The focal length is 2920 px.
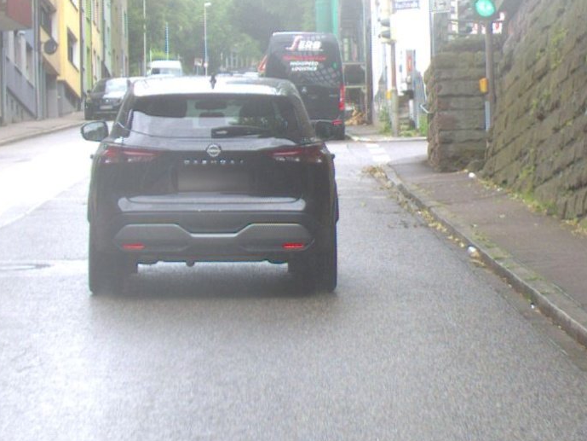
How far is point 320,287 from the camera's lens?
67.1 feet

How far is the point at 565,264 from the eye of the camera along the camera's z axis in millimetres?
23337

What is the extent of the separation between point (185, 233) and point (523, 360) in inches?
168

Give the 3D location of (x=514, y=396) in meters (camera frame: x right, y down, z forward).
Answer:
(1.10, 0.87, 14.65)

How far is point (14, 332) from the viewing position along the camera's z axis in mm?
18658

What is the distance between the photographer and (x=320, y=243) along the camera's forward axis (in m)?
20.4

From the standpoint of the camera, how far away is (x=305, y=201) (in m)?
20.4

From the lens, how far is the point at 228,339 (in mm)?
18005

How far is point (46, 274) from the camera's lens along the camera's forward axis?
24.0 m

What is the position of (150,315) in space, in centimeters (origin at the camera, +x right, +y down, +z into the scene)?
(-99, 65, 2032)

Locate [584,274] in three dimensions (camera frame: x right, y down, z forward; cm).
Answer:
(221, 41, 2216)

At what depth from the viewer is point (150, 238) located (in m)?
20.4

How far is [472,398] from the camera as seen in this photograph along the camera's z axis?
1459 cm
